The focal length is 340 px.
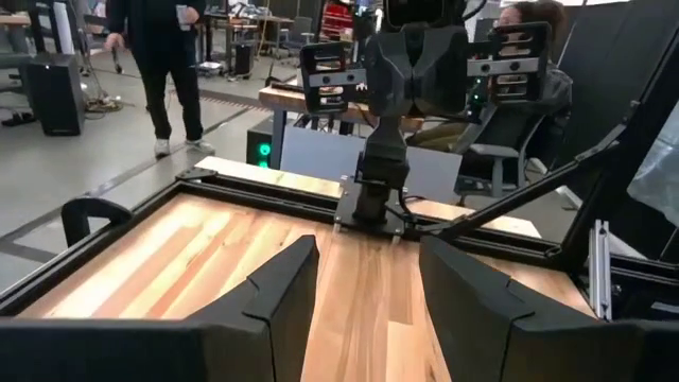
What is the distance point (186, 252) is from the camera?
50.4 cm

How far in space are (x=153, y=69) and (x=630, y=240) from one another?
3537 millimetres

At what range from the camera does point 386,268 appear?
54.3 centimetres

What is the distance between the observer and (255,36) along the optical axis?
17.433 ft

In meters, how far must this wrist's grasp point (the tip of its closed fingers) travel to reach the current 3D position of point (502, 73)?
0.213

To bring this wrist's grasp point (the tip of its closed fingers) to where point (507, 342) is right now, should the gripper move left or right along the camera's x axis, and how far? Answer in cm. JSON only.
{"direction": "right", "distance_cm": 1.9}

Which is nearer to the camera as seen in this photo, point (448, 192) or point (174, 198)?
point (174, 198)

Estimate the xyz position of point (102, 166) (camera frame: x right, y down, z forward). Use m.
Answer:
(-1.720, -0.199, 2.444)

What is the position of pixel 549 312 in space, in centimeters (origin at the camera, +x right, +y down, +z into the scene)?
(3.7, 2.1, 6.0)

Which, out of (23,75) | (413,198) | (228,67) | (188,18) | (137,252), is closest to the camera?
(137,252)

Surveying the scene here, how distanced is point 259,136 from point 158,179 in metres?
0.867

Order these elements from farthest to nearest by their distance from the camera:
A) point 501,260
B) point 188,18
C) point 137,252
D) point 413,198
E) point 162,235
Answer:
point 188,18
point 413,198
point 501,260
point 162,235
point 137,252

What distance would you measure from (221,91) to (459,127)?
381.0 cm

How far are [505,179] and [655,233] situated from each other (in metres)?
1.264

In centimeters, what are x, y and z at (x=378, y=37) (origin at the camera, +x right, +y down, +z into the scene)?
(2.7, -11.4, 24.9)

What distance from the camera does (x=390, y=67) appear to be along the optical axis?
240 mm

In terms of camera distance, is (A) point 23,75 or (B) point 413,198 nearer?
(B) point 413,198

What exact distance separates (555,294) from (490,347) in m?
0.588

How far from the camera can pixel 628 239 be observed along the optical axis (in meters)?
2.370

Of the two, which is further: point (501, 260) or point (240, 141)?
point (240, 141)

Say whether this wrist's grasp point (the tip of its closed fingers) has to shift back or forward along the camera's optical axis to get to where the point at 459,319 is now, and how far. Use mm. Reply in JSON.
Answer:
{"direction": "back", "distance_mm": 32}

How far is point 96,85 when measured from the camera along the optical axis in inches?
146.06

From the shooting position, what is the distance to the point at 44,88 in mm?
2636

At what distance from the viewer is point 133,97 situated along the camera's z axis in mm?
3973

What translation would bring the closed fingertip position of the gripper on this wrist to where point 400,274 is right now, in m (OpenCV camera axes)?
(0.082, 0.106, 0.425)

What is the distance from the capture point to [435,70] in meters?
0.234

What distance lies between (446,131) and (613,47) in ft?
7.447
